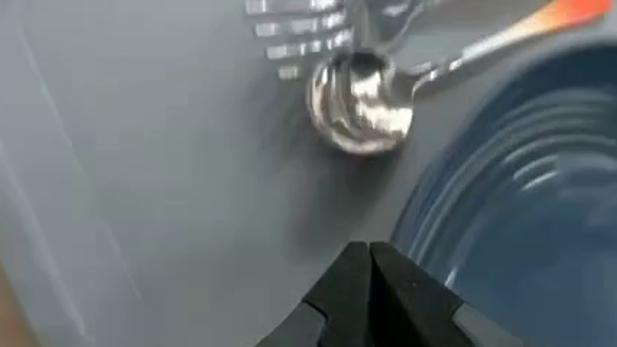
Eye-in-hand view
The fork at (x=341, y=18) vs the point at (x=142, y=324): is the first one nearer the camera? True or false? False
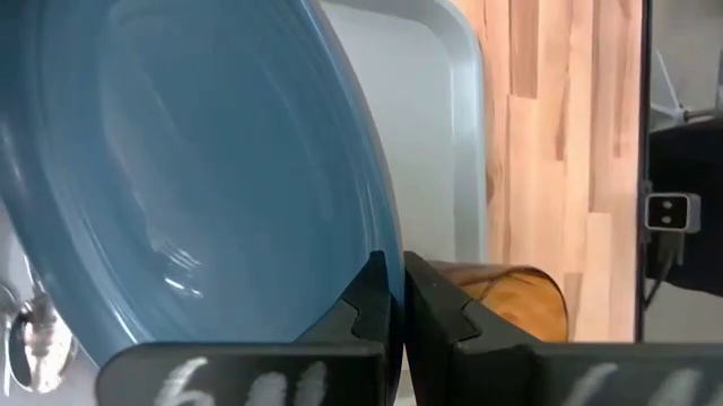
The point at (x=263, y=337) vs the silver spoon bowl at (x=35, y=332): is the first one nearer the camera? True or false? True
